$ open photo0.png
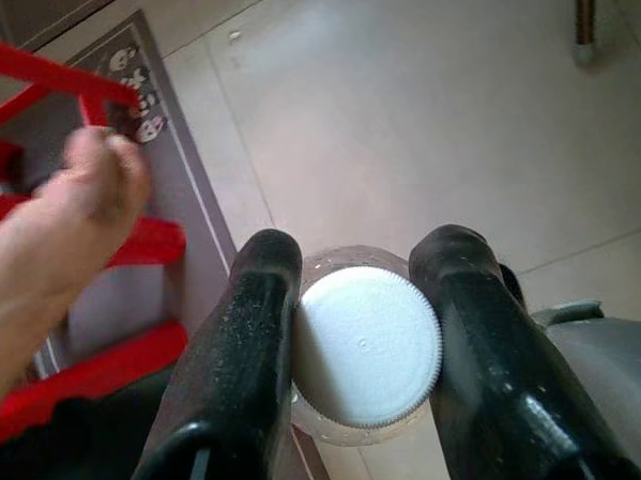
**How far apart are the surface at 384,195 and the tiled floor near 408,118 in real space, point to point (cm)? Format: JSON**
{"value_cm": 12.0}

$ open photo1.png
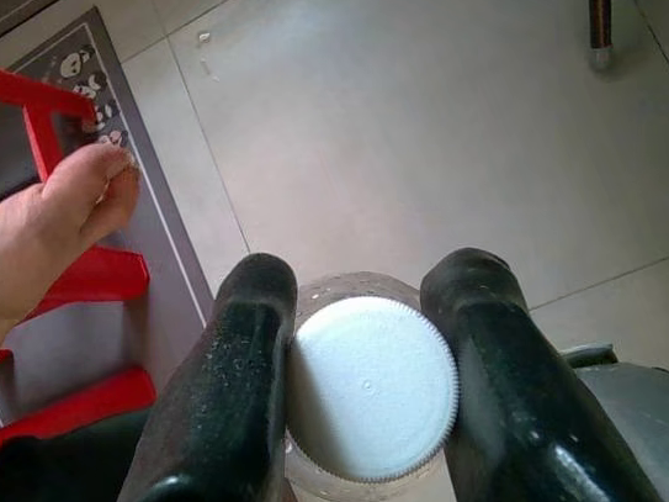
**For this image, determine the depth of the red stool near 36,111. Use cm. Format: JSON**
{"value_cm": 70.0}

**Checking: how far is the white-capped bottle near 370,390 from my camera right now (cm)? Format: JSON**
{"value_cm": 7.3}

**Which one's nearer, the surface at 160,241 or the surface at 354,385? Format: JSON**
{"value": "surface at 354,385"}

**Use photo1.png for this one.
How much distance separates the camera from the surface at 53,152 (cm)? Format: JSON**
{"value_cm": 71.0}

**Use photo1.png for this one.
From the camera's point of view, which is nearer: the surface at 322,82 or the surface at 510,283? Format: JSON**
{"value": "surface at 510,283"}

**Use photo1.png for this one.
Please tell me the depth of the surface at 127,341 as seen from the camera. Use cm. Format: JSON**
{"value_cm": 77.8}

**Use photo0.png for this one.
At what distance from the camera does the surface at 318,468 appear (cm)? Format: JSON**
{"value_cm": 70.5}

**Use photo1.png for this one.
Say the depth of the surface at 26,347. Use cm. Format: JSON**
{"value_cm": 82.7}

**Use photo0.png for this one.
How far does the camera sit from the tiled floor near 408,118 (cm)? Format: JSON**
{"value_cm": 64.6}

